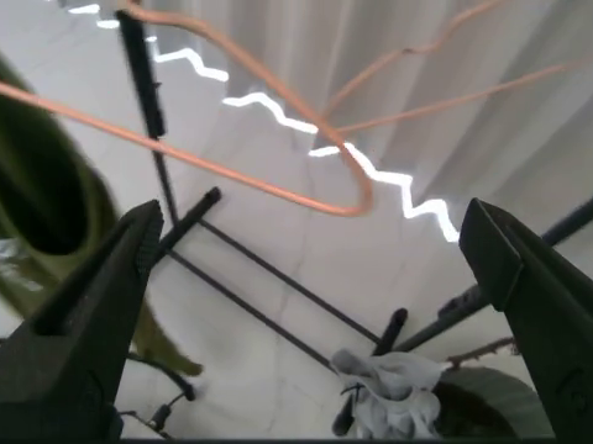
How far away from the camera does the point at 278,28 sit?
1.273 meters

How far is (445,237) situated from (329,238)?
1.327 feet

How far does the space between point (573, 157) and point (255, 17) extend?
3.344ft

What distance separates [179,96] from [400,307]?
3.710 ft

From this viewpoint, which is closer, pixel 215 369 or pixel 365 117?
pixel 215 369

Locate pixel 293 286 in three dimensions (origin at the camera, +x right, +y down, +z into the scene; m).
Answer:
(-0.011, 0.198, 1.226)

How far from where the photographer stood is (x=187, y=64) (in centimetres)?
163.0

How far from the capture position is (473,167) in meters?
1.211

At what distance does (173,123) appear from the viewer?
1.481 metres

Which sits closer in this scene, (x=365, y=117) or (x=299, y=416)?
(x=299, y=416)

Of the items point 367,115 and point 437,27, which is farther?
point 367,115

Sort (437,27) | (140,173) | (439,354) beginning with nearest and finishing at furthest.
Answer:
(437,27) → (439,354) → (140,173)

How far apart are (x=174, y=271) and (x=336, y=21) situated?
88.0 cm

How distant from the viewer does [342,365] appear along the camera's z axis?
2.575 ft

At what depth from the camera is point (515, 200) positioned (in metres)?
1.225

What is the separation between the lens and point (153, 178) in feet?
4.452

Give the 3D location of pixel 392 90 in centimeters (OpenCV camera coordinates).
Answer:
(28.4, -39.2, 119.5)

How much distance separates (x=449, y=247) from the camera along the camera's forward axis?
1.358 meters

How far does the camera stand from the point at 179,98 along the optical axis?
154.6 centimetres

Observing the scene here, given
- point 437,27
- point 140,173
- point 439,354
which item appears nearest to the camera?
point 437,27

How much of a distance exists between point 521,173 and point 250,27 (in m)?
0.962

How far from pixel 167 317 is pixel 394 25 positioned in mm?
1022

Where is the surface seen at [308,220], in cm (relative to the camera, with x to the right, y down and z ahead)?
(3.8, -0.7, 134.8)
